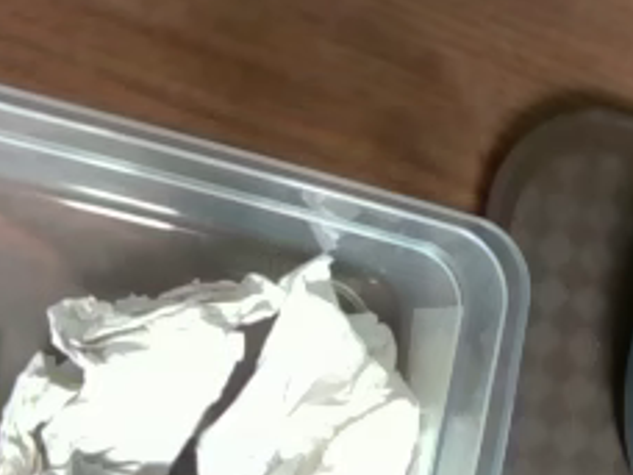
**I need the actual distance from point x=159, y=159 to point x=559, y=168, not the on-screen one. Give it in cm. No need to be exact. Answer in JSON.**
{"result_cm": 17}

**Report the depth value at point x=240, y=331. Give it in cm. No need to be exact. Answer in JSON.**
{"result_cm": 30}

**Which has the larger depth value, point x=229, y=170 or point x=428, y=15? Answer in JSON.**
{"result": "point x=428, y=15"}

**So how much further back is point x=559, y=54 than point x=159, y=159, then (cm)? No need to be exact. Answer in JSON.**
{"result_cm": 11}

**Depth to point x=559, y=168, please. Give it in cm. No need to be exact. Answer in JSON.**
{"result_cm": 35}

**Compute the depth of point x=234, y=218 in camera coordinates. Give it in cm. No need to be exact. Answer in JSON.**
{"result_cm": 32}

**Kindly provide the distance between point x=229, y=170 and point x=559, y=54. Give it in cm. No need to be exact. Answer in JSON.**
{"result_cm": 18}

